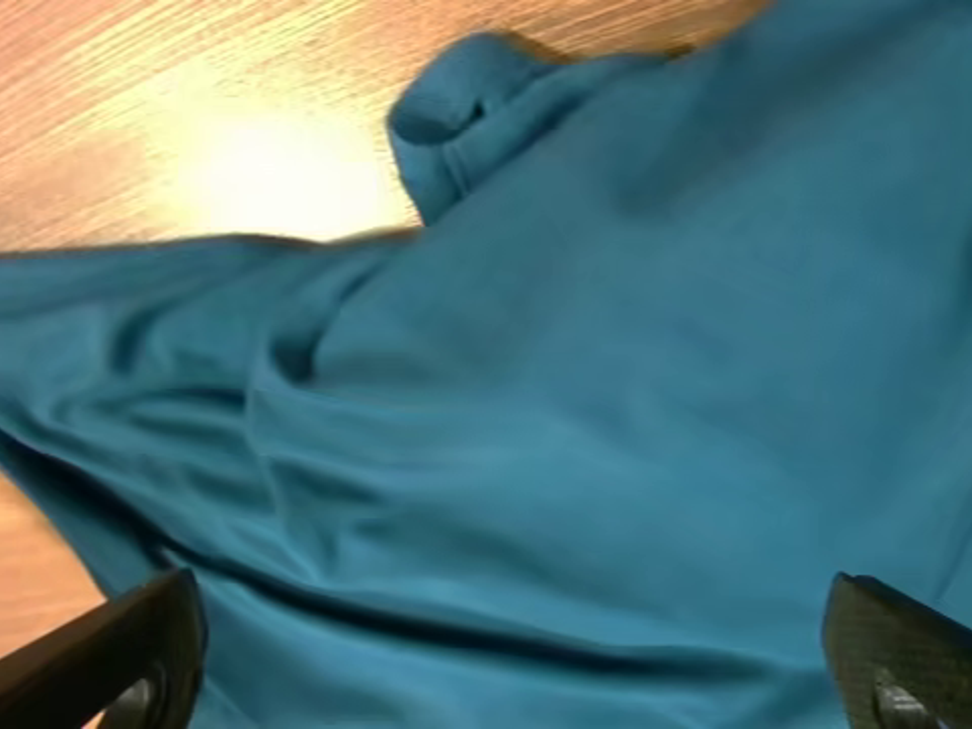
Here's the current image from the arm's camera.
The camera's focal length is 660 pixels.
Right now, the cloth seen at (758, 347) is 20.2 cm from the gripper tips.
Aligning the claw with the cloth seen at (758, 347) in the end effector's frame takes 9.3 cm to the right and 3.5 cm down.
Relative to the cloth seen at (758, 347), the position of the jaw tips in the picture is lower.
